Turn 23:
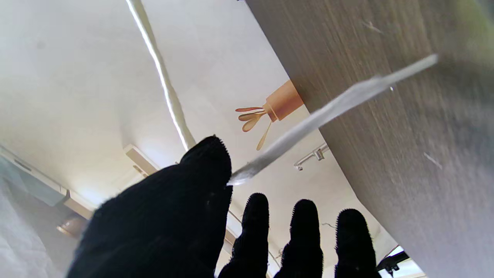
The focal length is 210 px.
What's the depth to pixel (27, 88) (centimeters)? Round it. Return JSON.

{"estimate_cm": 37}

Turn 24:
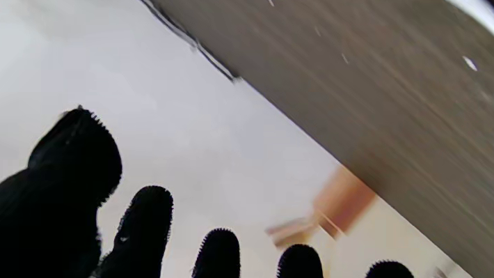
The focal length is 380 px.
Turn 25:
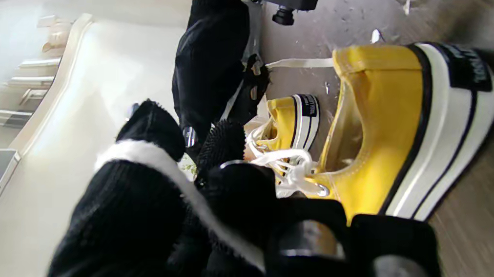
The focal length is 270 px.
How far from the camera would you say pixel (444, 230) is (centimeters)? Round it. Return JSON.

{"estimate_cm": 14}

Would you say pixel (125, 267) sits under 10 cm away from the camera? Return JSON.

{"estimate": true}

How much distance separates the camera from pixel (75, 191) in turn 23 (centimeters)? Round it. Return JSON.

{"estimate_cm": 46}

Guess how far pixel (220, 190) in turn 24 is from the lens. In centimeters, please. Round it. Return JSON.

{"estimate_cm": 46}

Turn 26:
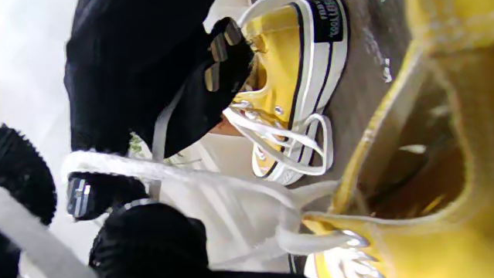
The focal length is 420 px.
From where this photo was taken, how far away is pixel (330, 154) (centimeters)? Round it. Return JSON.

{"estimate_cm": 37}

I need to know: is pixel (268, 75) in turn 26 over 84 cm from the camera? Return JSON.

{"estimate": false}

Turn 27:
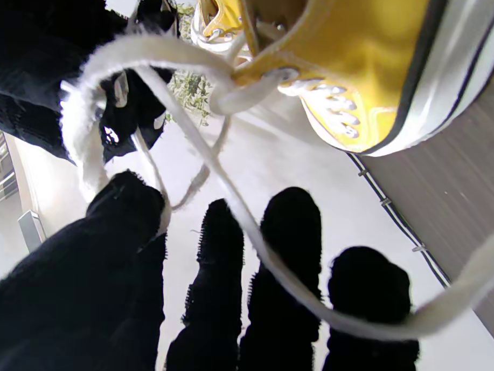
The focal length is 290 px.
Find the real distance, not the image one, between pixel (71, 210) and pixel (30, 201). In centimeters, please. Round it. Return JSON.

{"estimate_cm": 10}

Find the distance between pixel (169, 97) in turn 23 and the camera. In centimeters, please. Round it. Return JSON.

{"estimate_cm": 41}

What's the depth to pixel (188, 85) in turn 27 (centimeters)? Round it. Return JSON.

{"estimate_cm": 51}

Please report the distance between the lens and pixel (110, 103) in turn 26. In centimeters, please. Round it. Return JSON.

{"estimate_cm": 17}

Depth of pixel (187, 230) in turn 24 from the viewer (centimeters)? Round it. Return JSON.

{"estimate_cm": 45}

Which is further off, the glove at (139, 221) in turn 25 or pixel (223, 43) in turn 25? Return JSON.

{"estimate": "pixel (223, 43) in turn 25"}

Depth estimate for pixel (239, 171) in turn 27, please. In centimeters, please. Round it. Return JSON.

{"estimate_cm": 47}

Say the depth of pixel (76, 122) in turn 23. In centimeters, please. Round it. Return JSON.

{"estimate_cm": 40}

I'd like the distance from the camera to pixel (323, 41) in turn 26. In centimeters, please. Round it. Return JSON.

{"estimate_cm": 30}

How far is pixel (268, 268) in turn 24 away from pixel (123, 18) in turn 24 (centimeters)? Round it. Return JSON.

{"estimate_cm": 36}

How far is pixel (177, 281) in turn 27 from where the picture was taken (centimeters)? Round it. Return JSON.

{"estimate_cm": 45}

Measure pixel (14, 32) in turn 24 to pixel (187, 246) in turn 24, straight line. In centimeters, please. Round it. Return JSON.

{"estimate_cm": 34}

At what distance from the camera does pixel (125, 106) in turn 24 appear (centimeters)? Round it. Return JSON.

{"estimate_cm": 45}

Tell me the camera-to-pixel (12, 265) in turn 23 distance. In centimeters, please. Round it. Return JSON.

{"estimate_cm": 49}

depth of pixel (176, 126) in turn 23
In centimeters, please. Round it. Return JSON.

{"estimate_cm": 43}

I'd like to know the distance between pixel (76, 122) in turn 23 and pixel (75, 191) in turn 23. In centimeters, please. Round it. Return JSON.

{"estimate_cm": 16}

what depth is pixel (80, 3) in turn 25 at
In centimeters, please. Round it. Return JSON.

{"estimate_cm": 76}

